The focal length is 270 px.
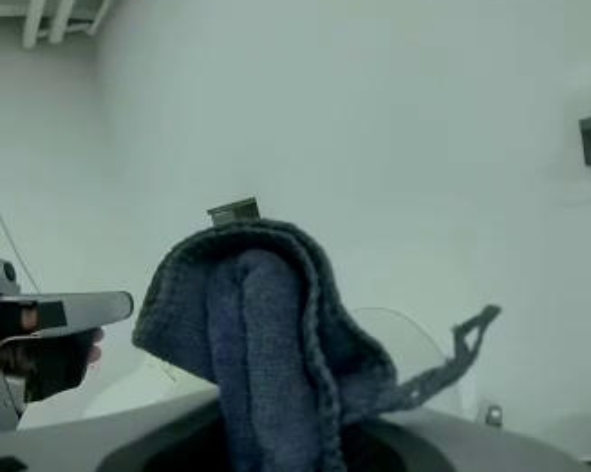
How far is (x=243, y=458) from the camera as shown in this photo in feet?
0.222

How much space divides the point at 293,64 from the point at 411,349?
32.97 inches

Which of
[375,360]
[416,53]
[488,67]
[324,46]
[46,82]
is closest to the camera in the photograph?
[375,360]

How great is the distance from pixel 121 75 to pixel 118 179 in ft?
2.213

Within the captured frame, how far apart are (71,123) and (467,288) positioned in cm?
222.3

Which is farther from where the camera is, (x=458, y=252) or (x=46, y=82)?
(x=46, y=82)

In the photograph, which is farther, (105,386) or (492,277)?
(105,386)

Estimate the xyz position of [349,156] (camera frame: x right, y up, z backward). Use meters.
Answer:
(0.156, 0.228, -0.766)

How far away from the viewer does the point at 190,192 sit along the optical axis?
1.213 metres

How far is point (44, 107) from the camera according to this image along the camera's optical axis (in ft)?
4.132

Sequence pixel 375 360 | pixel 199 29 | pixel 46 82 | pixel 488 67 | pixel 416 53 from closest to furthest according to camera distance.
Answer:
pixel 375 360 → pixel 488 67 → pixel 416 53 → pixel 199 29 → pixel 46 82

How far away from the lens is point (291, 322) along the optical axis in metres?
0.079

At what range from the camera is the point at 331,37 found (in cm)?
69.1

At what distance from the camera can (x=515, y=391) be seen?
0.620 metres

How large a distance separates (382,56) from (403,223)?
448 mm

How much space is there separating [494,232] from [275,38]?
853 millimetres

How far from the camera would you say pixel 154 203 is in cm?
142.4

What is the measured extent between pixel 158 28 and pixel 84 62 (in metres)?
0.925

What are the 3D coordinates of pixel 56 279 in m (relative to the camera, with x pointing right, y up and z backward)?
(-1.409, -0.242, -1.276)

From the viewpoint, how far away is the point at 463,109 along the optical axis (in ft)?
1.876

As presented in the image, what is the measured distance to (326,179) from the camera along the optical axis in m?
0.827

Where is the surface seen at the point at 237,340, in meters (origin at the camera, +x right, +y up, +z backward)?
(-0.018, -0.032, -0.080)

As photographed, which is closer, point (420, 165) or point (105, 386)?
point (420, 165)
